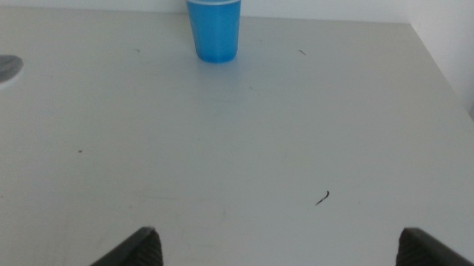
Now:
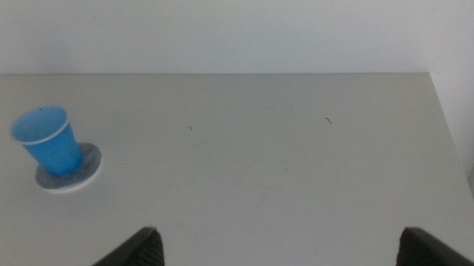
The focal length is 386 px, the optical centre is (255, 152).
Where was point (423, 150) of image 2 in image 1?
[408, 80]
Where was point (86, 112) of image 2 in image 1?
[17, 34]
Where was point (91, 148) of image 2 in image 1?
[11, 59]
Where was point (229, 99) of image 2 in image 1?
[189, 32]
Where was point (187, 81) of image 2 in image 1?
[143, 17]
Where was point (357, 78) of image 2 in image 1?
[333, 24]
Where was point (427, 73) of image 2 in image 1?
[408, 24]
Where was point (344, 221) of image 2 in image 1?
[316, 133]
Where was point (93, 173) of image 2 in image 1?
[8, 79]
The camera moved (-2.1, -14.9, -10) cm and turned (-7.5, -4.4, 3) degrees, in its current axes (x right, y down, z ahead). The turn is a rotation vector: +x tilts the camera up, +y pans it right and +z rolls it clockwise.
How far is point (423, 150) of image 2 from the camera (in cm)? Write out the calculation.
In image 1: (408, 80)
Lens distortion: small
Corrected for the turn = (408, 80) rotated by (7.5, 4.4, -3) degrees = (444, 13)
Shift in y = 13 - 150 = -137 px
Pixels from centre = 13 - 152 = -139 px
Depth = (focal length * move down - pixels from centre * move ahead) / shift = (386 * (-14.9) - (-139) * (-10)) / (-137) = (-5751.4 - 1390) / (-137) = -7141.4 / (-137) = 52.1 cm
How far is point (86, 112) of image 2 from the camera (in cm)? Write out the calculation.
In image 1: (17, 34)
Lens distortion: small
Corrected for the turn = (17, 34) rotated by (7.5, 4.4, -3) degrees = (39, -5)
Shift in y = -5 - 112 = -117 px
Pixels from centre = -5 - 152 = -157 px
Depth = (focal length * move down - pixels from centre * move ahead) / shift = (386 * (-14.9) - (-157) * (-10)) / (-117) = (-5751.4 - 1570) / (-117) = -7321.4 / (-117) = 62.6 cm
